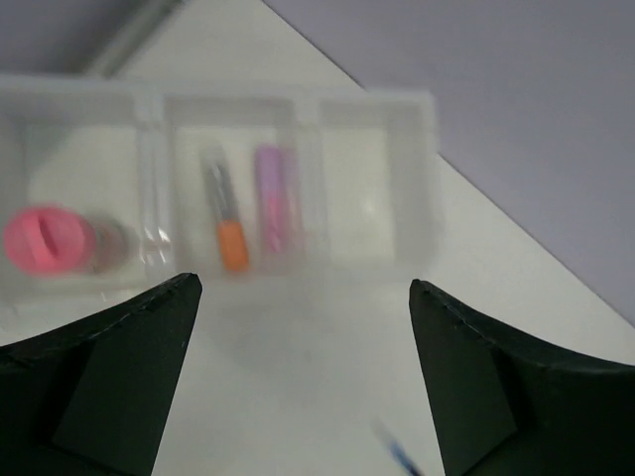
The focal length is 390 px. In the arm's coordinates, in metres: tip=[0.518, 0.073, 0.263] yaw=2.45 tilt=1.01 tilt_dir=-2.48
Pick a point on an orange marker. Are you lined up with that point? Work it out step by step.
Orange marker: pixel (232, 245)
Spot straight below the gripper: (234, 278)
Gap right in the picture ≈ -0.001 m
Gap up in the picture ≈ 0.031 m
Picture right, in the arm's axes = (cos(yaw), sin(yaw)) = (cos(2.45), sin(2.45)) = (-0.770, 0.638)
Picture up, in the arm's axes = (-sin(yaw), cos(yaw)) = (-0.638, -0.770)
Move = gap right · picture right + gap up · picture up = -0.001 · (-0.770, 0.638) + 0.031 · (-0.638, -0.770) = (-0.019, -0.025) m
New position = tip + move = (0.518, 0.073) + (-0.019, -0.025) = (0.499, 0.048) m
Length of the move = √((-0.019)² + (-0.025)²) = 0.031 m
Lined up (within 0.02 m)? 0.031 ≥ 0.02, so no
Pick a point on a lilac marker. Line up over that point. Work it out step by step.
Lilac marker: pixel (270, 161)
Spot straight below the gripper: (234, 278)
Gap right in the picture ≈ 0.032 m
Gap up in the picture ≈ 0.111 m
Picture right, in the arm's axes = (cos(yaw), sin(yaw)) = (cos(2.45), sin(2.45)) = (-0.770, 0.638)
Picture up, in the arm's axes = (-sin(yaw), cos(yaw)) = (-0.638, -0.770)
Move = gap right · picture right + gap up · picture up = 0.032 · (-0.770, 0.638) + 0.111 · (-0.638, -0.770) = (-0.095, -0.065) m
New position = tip + move = (0.518, 0.073) + (-0.095, -0.065) = (0.423, 0.008) m
Length of the move = √((-0.095)² + (-0.065)²) = 0.115 m
Already lined up (within 0.02 m)? 0.115 ≥ 0.02, so no
